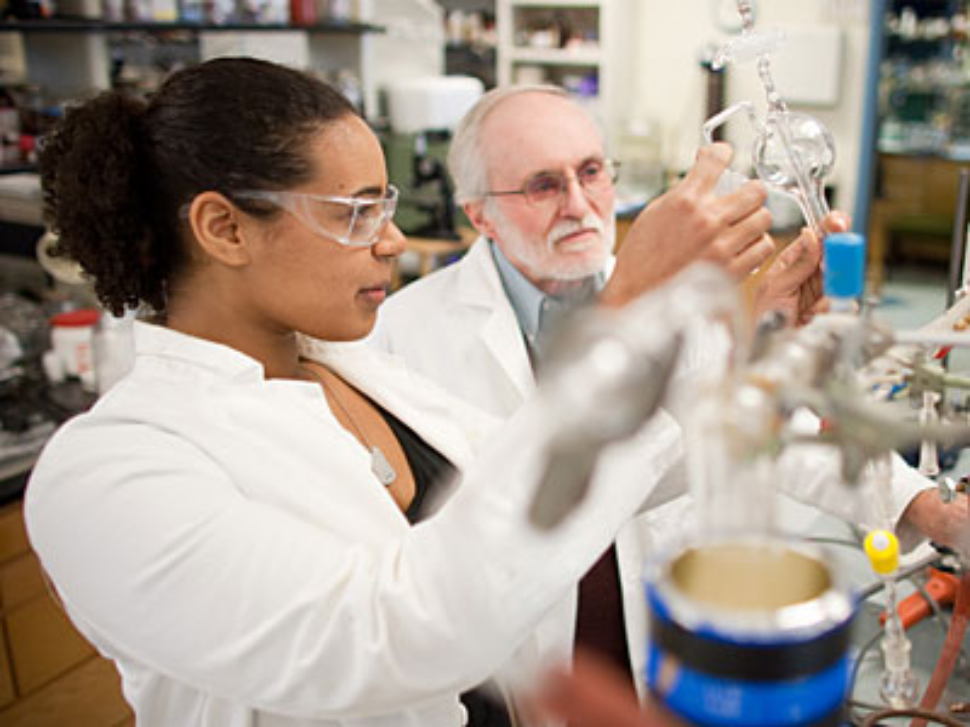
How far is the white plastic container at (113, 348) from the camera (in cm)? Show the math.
Opposite edges: (106, 311), (106, 392)
Actual span ≈ 21.2 cm
Span in the image = 392 − 311 = 81 px
Focal length ≈ 920 px
Distance from the camera = focal length × actual span / span in the image = 920 × 21.2 / 81 = 240.8 cm
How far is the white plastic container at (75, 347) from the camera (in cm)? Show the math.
Opposite edges: (88, 308), (85, 385)
Actual span ≈ 20.1 cm
Span in the image = √((88 − 85)² + (385 − 308)²) = 77 px
Distance from the camera = focal length × actual span / span in the image = 920 × 20.1 / 77 = 240.2 cm
